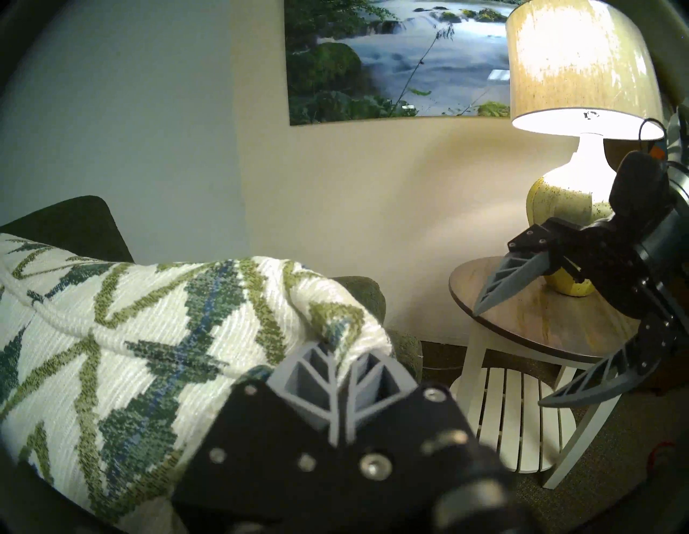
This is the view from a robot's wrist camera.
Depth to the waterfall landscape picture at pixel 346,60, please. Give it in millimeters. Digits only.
1054
